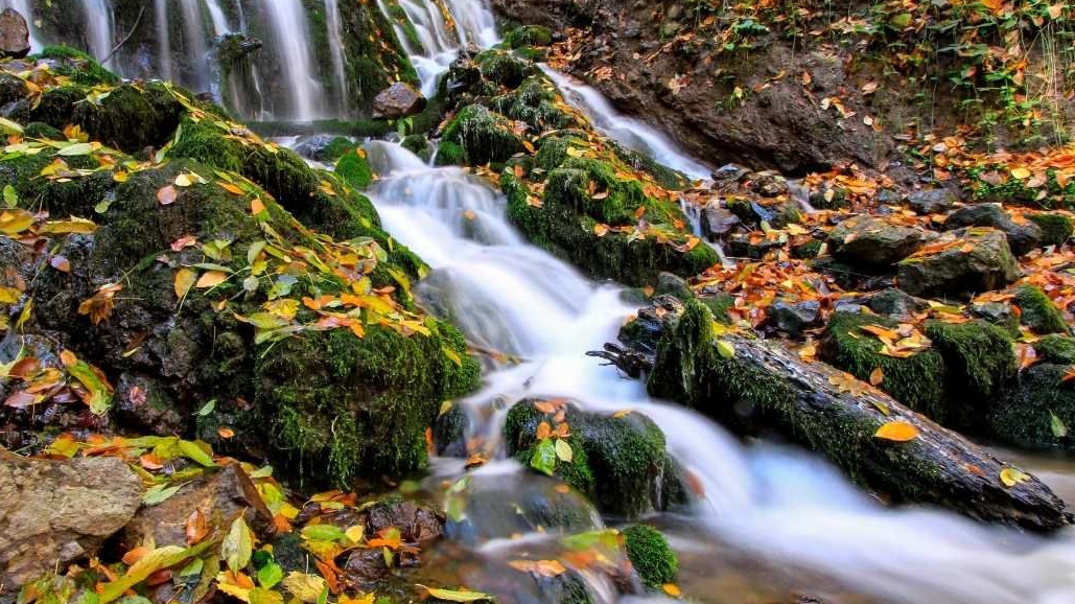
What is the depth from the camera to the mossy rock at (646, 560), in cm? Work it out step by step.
Opposite edges: (634, 524), (664, 585)
Real span across the view: about 29.2 cm
Apparent span = sqrt((664 - 634)^2 + (585 - 524)^2) = 68 px
Focal length: about 580 px
Distance from the camera = focal length * real span / apparent span = 580 * 29.2 / 68 = 249.1 cm
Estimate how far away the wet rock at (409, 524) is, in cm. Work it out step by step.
Opposite edges: (366, 513), (443, 531)
Real span across the view: about 33.9 cm
Apparent span = sqrt((443 - 366)^2 + (531 - 513)^2) = 79 px
Distance from the camera = focal length * real span / apparent span = 580 * 33.9 / 79 = 248.9 cm
